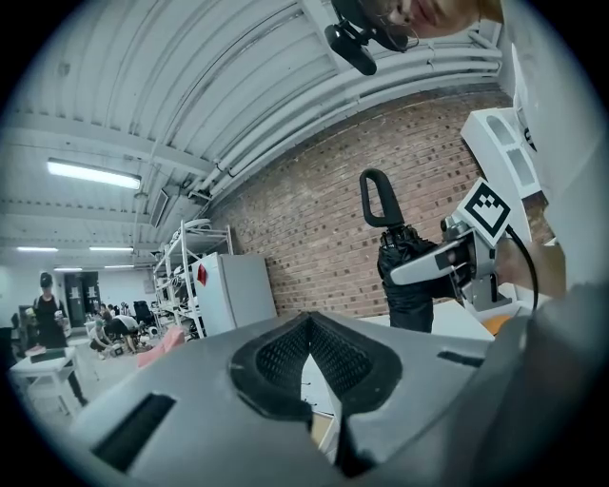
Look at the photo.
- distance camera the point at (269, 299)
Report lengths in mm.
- I'd estimate 1346 mm.
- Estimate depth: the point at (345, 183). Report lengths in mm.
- About 1152 mm.
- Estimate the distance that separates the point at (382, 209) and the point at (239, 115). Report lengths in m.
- Roughly 1.714 m.
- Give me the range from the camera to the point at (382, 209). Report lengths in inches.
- Estimated at 40.1 in.
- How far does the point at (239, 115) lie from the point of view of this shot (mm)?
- 1158 mm from the camera.
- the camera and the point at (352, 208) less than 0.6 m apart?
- No.
